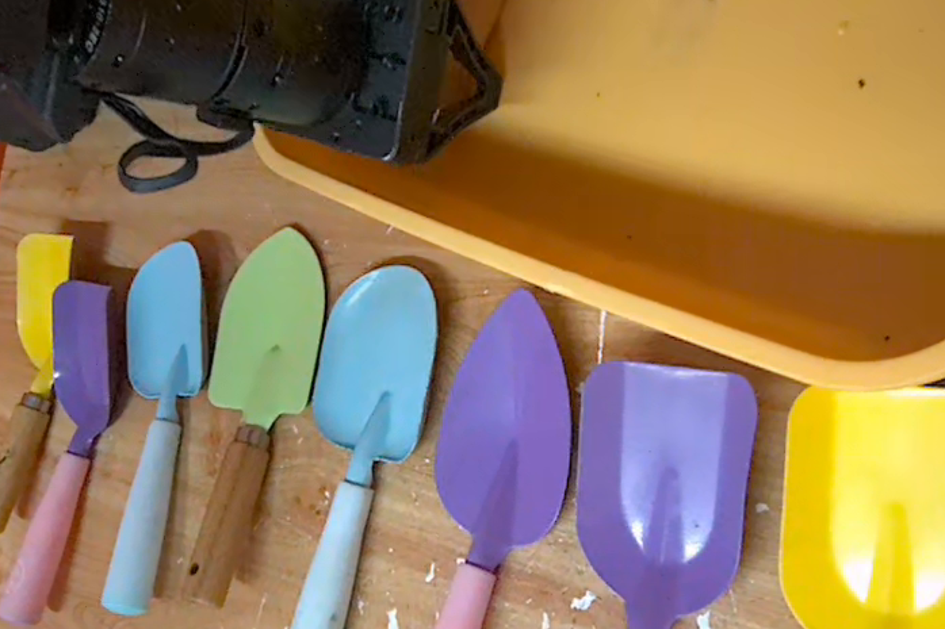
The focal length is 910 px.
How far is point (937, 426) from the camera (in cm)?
29.1
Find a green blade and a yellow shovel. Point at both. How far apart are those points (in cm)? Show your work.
Green blade: at (278, 295), depth ≈ 50.0 cm
Yellow shovel: at (42, 250), depth ≈ 61.3 cm
Difference in the image plane ≈ 19.2 cm
Depth difference = 61.3 − 50.0 = 11.3 cm
Total distance = √(difference in the image plane² + depth difference²) = √(19.2² + 11.3²) = 22.3 cm
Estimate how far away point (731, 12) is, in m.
0.370
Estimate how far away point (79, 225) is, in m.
0.638
